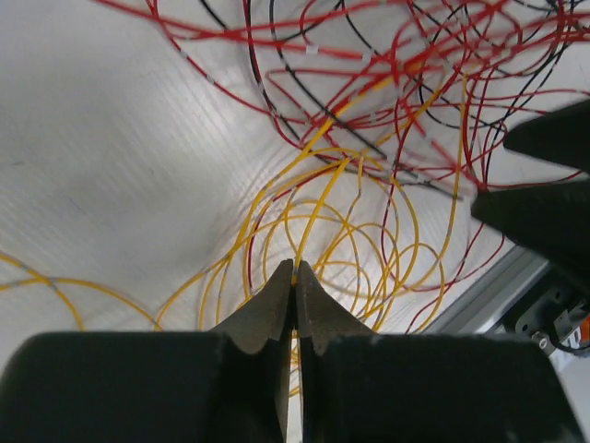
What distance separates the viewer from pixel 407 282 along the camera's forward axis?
8.97 inches

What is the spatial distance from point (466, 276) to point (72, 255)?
0.776 ft

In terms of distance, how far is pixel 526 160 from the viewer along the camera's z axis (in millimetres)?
233

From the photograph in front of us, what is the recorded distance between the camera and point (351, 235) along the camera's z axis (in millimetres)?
203

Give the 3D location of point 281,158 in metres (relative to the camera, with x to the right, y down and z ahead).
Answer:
(-0.002, -0.036, 0.175)

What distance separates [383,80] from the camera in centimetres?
18.1

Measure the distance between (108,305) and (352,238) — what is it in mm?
129

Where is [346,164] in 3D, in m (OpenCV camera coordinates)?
(0.032, -0.035, 0.188)

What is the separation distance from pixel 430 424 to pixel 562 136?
0.484ft

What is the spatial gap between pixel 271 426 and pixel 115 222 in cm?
12.4

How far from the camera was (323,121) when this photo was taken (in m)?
0.176

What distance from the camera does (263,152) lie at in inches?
6.76

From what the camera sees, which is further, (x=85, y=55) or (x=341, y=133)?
(x=341, y=133)

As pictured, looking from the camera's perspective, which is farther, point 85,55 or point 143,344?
point 85,55

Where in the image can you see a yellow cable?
(318, 208)

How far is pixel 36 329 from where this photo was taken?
0.161 metres

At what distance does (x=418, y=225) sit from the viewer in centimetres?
21.6
